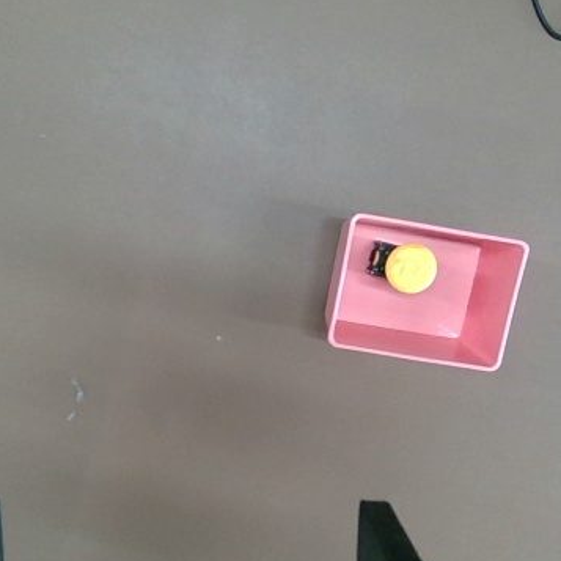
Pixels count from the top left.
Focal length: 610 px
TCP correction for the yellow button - right: 15.4 centimetres; up: 4.5 centimetres
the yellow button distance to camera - 46.8 centimetres
